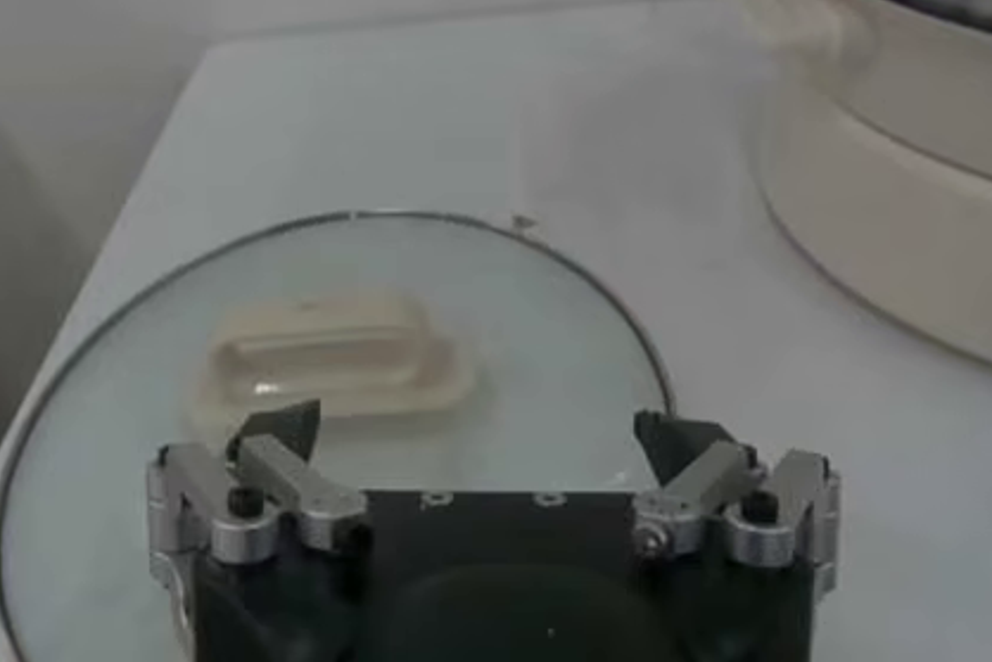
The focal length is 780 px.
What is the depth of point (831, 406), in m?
0.332
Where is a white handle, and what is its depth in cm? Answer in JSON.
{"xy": [323, 357], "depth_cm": 31.4}
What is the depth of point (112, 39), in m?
0.649
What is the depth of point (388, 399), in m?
0.315
